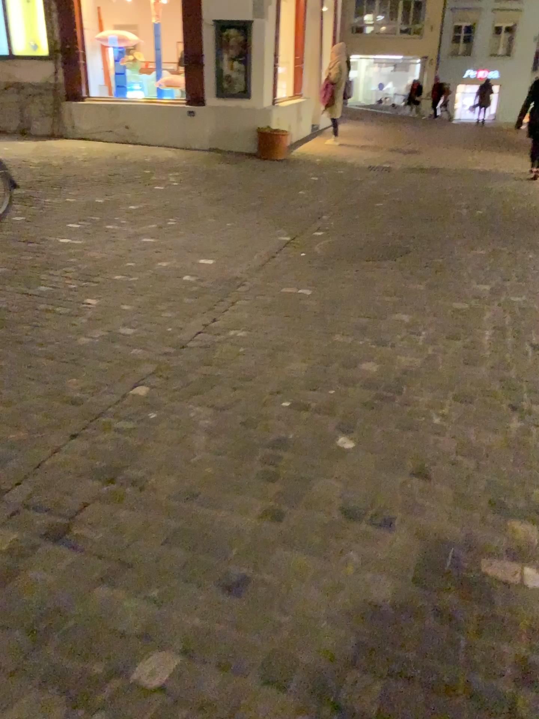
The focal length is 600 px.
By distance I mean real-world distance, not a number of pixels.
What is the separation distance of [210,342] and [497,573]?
181 centimetres

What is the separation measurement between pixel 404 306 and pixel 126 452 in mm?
2050

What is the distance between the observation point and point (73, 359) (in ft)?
9.16

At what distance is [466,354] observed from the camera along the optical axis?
295 centimetres

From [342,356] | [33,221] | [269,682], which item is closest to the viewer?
[269,682]

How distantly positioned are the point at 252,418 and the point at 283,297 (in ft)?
4.72

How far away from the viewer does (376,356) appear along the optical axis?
9.57 ft

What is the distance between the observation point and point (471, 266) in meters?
4.32

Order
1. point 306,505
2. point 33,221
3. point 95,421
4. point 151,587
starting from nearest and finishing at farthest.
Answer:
point 151,587, point 306,505, point 95,421, point 33,221

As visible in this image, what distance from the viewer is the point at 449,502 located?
1.91 metres

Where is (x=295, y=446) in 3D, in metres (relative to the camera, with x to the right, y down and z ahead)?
(0.10, 0.35, 2.20)

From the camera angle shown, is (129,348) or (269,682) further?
(129,348)

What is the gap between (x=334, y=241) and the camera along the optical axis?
195 inches

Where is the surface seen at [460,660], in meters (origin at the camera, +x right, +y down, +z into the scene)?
(0.45, 0.71, 1.38)

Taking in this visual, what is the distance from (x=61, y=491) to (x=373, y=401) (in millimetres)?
1279

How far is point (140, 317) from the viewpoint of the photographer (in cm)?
329

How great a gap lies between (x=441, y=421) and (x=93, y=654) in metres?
1.53

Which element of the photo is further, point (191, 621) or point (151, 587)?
point (151, 587)

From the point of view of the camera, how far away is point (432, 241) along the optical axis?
4.98m

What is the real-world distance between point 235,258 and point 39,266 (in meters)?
1.37

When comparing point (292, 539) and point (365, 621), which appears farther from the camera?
point (292, 539)

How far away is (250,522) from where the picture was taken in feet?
5.94

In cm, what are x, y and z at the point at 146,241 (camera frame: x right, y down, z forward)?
(-95, -86, 464)
